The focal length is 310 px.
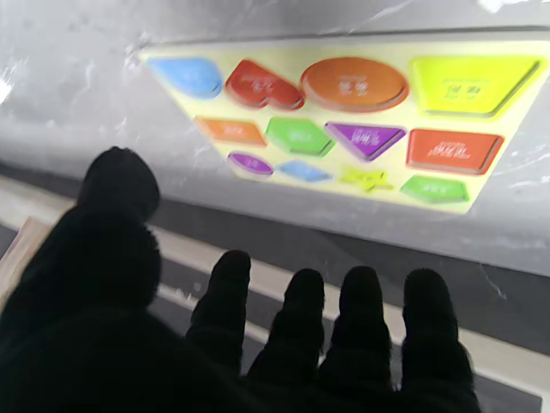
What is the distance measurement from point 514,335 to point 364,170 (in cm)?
26.5

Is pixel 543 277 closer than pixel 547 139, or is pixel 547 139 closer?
pixel 547 139

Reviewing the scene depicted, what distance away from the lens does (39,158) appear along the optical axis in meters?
0.596

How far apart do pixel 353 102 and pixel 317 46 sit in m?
0.045

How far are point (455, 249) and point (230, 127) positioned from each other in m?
0.293

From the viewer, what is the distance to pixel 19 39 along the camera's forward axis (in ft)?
0.755

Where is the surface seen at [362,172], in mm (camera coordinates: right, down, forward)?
(74, -29, 273)

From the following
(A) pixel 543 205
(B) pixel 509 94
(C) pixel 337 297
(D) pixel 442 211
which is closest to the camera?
(B) pixel 509 94

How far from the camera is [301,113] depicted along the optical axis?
22.1 cm

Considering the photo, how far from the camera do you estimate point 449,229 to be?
1.082ft

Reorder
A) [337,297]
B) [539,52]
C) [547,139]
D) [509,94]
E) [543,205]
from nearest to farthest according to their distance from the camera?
[539,52] → [509,94] → [547,139] → [543,205] → [337,297]

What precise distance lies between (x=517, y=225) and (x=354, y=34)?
0.232 metres

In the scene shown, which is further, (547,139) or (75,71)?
(75,71)

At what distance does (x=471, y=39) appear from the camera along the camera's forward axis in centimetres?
13.9

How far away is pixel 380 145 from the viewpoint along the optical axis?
229 mm

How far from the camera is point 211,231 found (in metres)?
0.530

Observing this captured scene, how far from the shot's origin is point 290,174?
31.8 cm

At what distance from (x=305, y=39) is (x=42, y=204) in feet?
2.426

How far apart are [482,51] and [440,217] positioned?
0.643ft

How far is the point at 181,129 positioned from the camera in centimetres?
29.5

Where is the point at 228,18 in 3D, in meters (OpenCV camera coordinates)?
(-0.025, -0.099, 0.161)

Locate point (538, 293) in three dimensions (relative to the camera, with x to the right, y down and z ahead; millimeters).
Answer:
(288, 96, 365)

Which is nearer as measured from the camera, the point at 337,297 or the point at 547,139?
the point at 547,139
